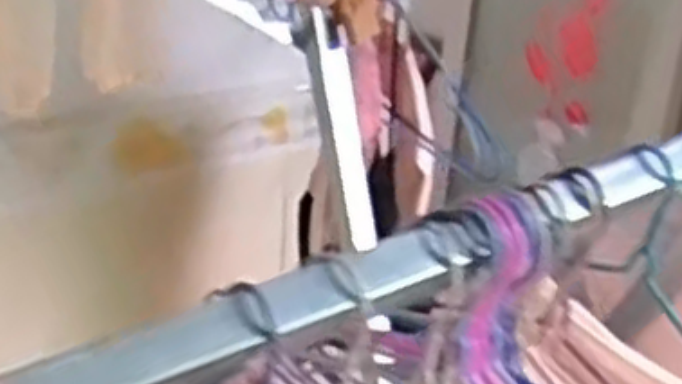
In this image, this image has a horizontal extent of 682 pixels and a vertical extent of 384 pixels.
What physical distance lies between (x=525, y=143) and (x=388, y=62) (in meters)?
1.12

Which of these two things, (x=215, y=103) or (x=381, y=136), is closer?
(x=381, y=136)

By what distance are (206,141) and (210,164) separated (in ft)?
0.09

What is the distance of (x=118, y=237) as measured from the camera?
1298 mm

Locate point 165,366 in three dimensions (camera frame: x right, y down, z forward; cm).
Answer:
(-6.8, 6.8, 47.2)

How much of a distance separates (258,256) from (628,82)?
0.93 metres

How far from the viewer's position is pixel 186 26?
1317 mm

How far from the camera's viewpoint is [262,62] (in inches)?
52.52

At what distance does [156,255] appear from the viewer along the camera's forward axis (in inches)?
52.10

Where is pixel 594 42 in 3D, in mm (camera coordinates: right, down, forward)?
(443, -263, 2096)

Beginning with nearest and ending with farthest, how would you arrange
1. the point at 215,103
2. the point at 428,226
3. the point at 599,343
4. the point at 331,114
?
the point at 428,226, the point at 599,343, the point at 331,114, the point at 215,103

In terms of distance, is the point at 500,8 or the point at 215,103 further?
the point at 500,8

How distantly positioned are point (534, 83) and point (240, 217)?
0.99 m

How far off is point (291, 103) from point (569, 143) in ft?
3.01

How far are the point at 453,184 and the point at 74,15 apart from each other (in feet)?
1.43

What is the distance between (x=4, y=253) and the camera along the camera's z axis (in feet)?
4.06

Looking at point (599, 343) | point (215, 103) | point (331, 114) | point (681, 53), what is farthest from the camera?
point (681, 53)

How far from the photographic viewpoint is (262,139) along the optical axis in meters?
1.41

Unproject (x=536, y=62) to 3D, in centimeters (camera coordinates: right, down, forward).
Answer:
(35.8, -23.8, 219.9)

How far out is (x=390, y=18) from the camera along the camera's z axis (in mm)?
1169

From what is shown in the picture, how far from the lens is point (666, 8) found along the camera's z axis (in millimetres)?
1953

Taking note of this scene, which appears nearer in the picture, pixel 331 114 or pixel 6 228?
pixel 331 114

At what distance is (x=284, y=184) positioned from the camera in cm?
138.3
